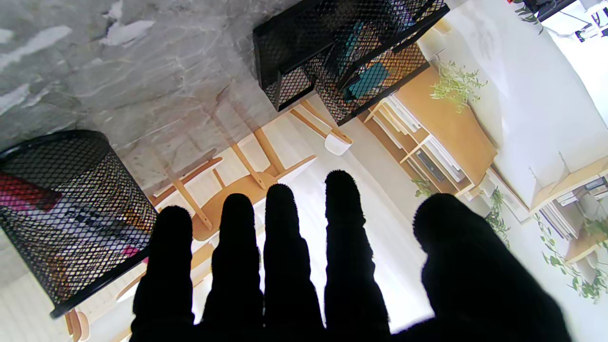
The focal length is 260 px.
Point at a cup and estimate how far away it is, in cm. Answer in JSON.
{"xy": [61, 214], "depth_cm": 16.4}
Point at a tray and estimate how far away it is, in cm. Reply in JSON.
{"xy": [341, 52], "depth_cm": 21.7}
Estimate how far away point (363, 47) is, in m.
0.213
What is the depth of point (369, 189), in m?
0.497
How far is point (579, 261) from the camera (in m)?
0.560
